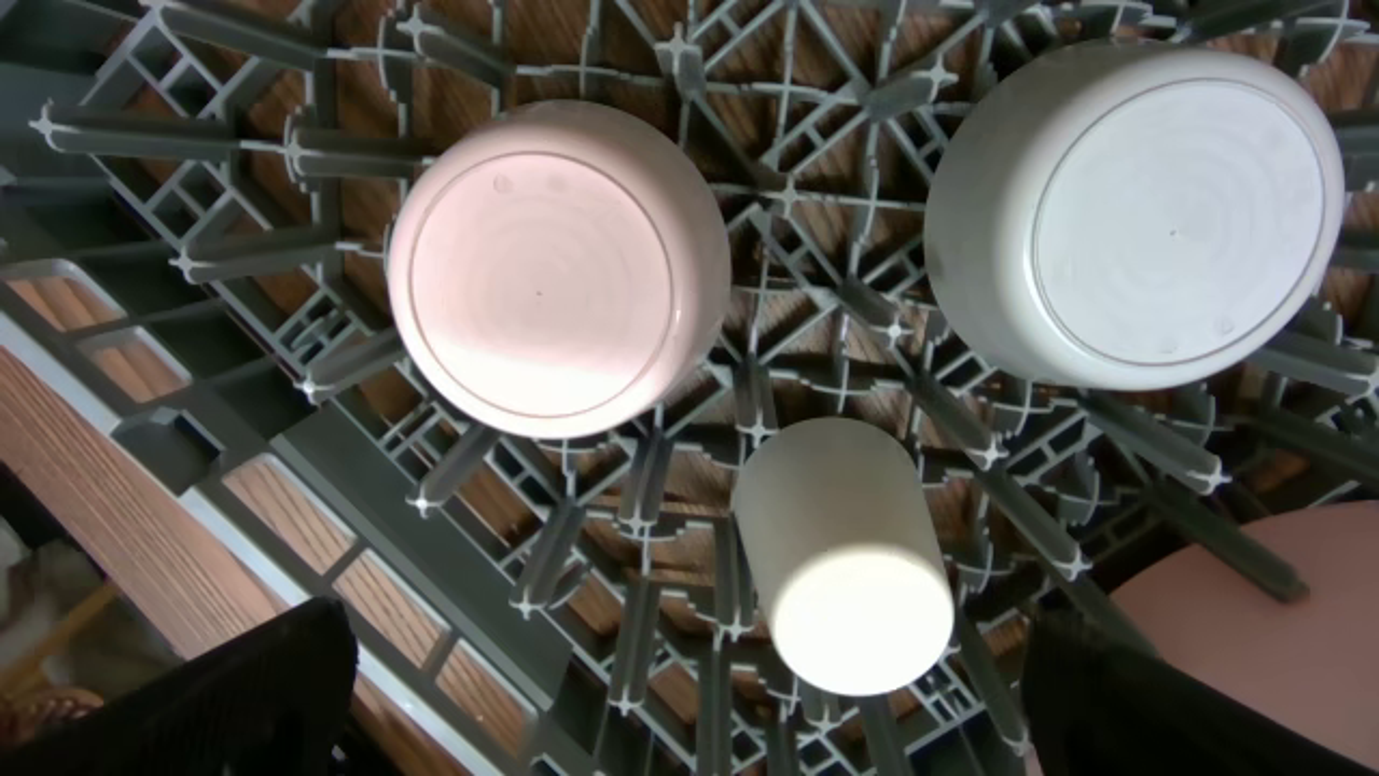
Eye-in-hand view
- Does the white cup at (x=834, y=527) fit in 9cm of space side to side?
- yes
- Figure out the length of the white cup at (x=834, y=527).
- approx. 9.9cm
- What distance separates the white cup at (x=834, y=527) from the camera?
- approx. 21.6cm
